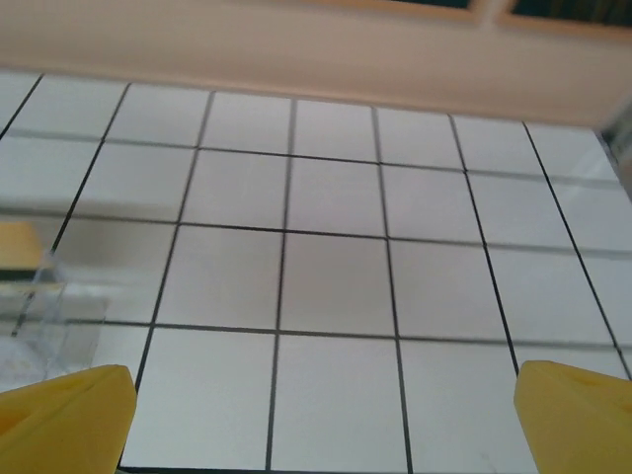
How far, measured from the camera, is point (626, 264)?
0.394 m

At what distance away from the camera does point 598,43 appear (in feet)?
1.467

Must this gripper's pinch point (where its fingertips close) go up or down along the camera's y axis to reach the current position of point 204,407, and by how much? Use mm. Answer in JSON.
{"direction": "down", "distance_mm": 86}

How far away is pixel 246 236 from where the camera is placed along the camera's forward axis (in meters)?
0.364

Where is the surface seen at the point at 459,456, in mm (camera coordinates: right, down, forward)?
(105, 156, 281)

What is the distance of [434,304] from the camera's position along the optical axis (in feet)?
1.135

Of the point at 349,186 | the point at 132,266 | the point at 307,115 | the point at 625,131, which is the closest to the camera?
the point at 132,266

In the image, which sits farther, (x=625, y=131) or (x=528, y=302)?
(x=625, y=131)

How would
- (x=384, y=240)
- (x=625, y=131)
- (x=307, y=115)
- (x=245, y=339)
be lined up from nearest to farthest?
(x=245, y=339) → (x=384, y=240) → (x=307, y=115) → (x=625, y=131)

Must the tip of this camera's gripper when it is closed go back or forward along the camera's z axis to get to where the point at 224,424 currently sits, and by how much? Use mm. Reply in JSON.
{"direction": "forward", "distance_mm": 183}

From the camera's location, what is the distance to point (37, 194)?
0.365m

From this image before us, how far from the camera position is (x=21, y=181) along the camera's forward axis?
37.1 centimetres

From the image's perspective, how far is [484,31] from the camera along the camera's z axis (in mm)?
436

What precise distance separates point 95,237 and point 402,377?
11.44 inches

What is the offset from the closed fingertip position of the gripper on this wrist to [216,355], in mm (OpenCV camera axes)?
(-79, 54, 209)

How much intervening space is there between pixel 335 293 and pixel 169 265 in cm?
14.7

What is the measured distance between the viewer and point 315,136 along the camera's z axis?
17.58 inches

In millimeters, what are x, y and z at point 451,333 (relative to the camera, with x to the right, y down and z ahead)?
(116, 79, 332)

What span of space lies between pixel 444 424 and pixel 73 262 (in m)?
0.330

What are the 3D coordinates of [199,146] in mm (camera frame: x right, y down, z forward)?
(-125, -102, 420)

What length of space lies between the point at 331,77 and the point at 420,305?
0.991ft

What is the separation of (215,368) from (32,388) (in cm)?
22.8

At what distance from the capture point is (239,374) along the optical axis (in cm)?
29.6

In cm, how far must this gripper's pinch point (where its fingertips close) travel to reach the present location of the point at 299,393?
21.6

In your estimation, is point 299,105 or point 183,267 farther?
point 299,105

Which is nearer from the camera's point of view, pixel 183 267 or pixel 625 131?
pixel 183 267

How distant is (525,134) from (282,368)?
1.374ft
